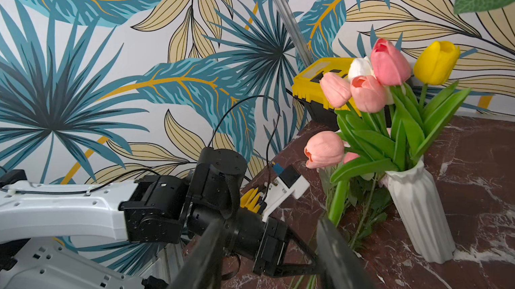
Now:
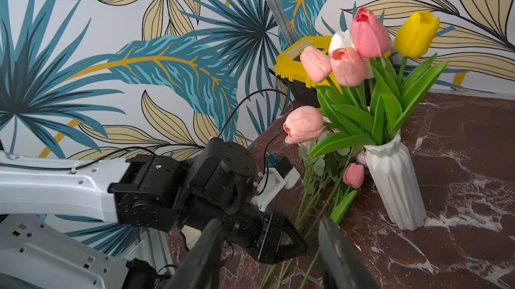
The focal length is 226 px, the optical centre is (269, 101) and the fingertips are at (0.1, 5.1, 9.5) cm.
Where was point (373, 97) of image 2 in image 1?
[394, 122]
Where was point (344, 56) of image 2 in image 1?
[363, 83]
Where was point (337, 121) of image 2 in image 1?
[357, 145]
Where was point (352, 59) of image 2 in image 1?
[372, 86]
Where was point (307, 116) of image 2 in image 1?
[327, 142]
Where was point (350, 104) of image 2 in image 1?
[371, 130]
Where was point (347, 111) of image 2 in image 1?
[367, 136]
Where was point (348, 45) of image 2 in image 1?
[368, 72]
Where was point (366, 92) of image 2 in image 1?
[386, 117]
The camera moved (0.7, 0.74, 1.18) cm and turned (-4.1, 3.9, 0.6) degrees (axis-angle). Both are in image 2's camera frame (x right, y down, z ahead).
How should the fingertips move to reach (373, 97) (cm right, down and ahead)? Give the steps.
Match in image 1: (394, 122)
Lens distortion: small
With the camera's turn undone = (394, 122) rotated by (4.1, -3.9, -0.6) degrees = (374, 104)
Shift in y = 104 - 97 = 7 px, too small to triangulate
Depth: about 28.4 cm
Right of the camera = (x - centre x) * depth / focal length = (373 - 269) * 28.4 / 226 = 13.1 cm
Down from the camera = (y - centre y) * depth / focal length = (97 - 101) * 28.4 / 226 = -0.5 cm
Offset = (right, down, depth) - fingertips = (13.1, -0.5, 28.4) - (0.1, 5.1, 9.5) = (13.0, -5.6, 18.9) cm
Between the fingers? no
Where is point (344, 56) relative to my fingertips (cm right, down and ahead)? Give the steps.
Match in image 1: (363, 83)
Lens distortion: small, but non-square pixels can throw off triangulation
Depth: about 22.8 cm
Right of the camera: about 7.6 cm
Down from the camera: about -4.2 cm
Offset = (right, down, depth) - fingertips = (7.6, -4.2, 22.8) - (0.1, 5.1, 9.5) = (7.5, -9.3, 13.3) cm
Between the fingers? no
